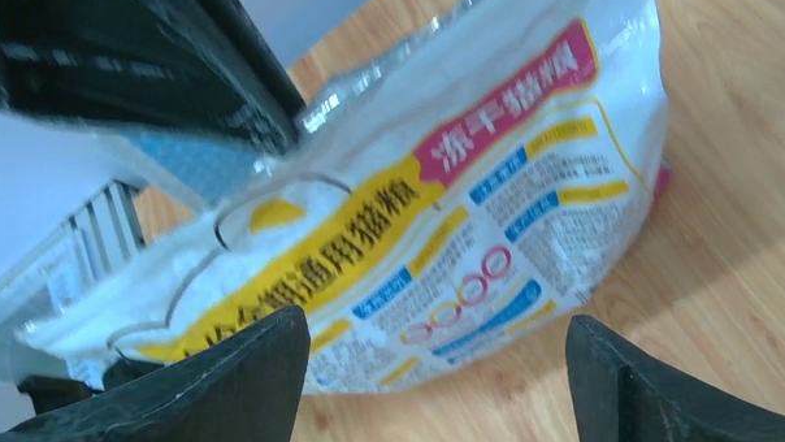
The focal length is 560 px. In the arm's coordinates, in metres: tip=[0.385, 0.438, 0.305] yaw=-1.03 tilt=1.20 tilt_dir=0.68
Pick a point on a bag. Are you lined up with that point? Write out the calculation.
Bag: at (441, 224)
Where the gripper would land if it went straight down: (584, 387)
Error right in the image ≈ -0.034 m
Error up in the image ≈ 0.062 m
Image right, in the arm's axes = (cos(yaw), sin(yaw)) = (cos(-1.03), sin(-1.03)) = (0.515, -0.857)
Image up, in the arm's axes = (-sin(yaw), cos(yaw)) = (0.857, 0.515)
Move = error right · image right + error up · image up = -0.034 · (0.515, -0.857) + 0.062 · (0.857, 0.515) = (0.036, 0.061) m
Goal = tip + move = (0.385, 0.438) + (0.036, 0.061) = (0.421, 0.499) m
Length of the move = √(0.036² + 0.061²) = 0.071 m
Lined up (within 0.02 m)? 0.071 ≥ 0.02, so no
